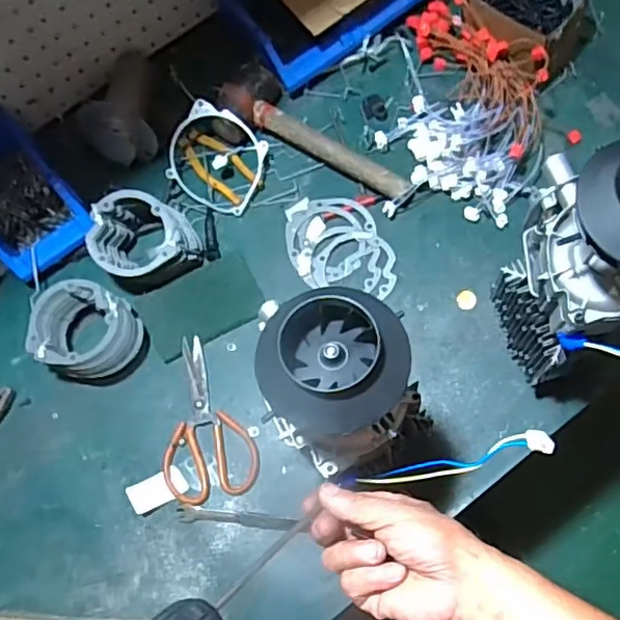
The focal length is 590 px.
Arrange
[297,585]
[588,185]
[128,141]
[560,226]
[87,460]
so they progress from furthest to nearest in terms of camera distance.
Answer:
1. [128,141]
2. [87,460]
3. [297,585]
4. [560,226]
5. [588,185]

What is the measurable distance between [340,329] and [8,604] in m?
0.562

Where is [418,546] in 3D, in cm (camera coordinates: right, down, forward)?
(7.4, 16.3, 38.4)

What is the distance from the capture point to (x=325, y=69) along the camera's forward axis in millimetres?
860

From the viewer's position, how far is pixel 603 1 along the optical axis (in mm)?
851

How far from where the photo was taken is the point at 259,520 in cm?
69.0

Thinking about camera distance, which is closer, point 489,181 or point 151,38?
point 489,181

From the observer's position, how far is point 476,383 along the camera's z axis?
701 mm

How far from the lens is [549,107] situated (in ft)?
2.657

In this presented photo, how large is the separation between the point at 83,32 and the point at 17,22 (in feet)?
0.244

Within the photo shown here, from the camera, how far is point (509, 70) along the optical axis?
775 mm

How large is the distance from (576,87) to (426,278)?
0.338m

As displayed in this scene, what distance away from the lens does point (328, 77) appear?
876 millimetres

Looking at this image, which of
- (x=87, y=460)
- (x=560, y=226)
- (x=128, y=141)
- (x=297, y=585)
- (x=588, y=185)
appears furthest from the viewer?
(x=128, y=141)

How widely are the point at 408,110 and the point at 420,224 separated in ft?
0.521

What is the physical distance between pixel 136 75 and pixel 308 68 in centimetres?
22.5

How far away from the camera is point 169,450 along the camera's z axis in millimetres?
732

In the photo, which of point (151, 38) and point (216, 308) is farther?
point (151, 38)

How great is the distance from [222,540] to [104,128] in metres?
0.525

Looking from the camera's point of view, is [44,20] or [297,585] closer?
[297,585]

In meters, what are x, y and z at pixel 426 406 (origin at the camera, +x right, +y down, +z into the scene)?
(0.144, 0.120, 0.706)

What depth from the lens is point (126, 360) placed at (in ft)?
2.487

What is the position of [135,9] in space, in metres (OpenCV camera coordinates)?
(-0.209, -0.370, 0.868)
